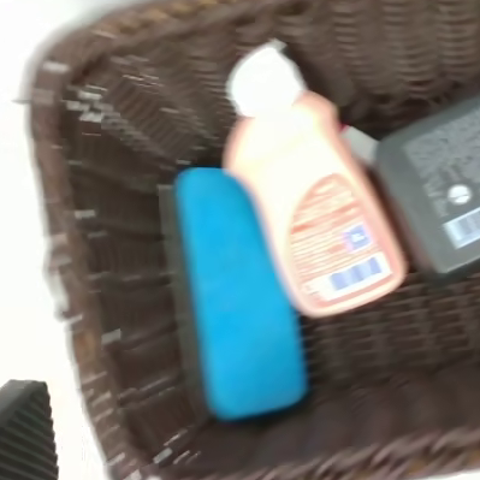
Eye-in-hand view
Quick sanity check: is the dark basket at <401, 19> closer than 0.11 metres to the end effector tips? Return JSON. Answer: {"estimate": false}
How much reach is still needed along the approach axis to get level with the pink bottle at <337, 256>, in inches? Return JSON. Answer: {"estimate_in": 6.4}
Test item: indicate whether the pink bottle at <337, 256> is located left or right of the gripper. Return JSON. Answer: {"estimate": "right"}
